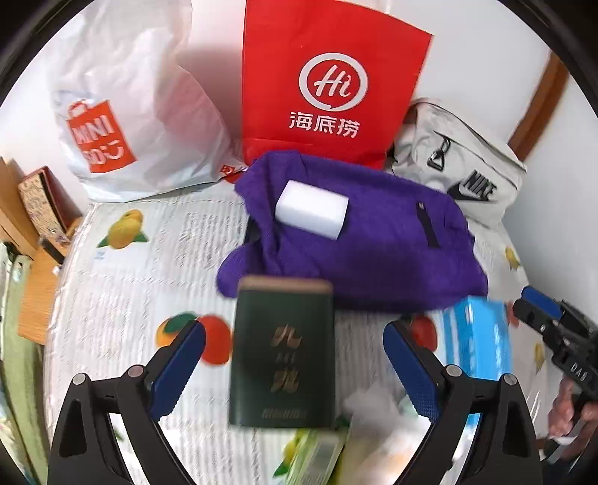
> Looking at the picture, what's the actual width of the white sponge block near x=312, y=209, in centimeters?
8.0 centimeters
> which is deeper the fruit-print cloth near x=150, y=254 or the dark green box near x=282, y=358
the fruit-print cloth
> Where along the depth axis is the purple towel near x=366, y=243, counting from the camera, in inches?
11.5 inches
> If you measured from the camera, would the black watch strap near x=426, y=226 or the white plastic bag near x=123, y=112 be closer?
the white plastic bag
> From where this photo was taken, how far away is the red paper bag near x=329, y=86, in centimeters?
22.3 centimeters
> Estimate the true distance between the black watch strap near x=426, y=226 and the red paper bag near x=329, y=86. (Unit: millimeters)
259 millimeters
